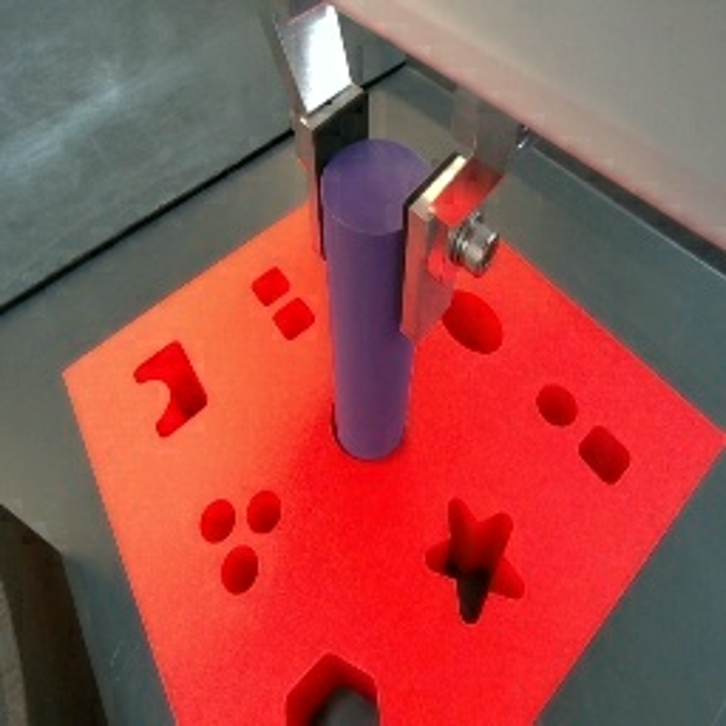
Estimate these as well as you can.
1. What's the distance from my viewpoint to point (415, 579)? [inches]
6.7 in
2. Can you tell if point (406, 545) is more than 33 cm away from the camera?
no
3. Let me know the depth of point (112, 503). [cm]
19.3 cm
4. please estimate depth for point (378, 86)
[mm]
459 mm
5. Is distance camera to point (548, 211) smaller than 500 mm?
yes
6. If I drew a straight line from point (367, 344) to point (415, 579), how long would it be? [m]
0.074 m
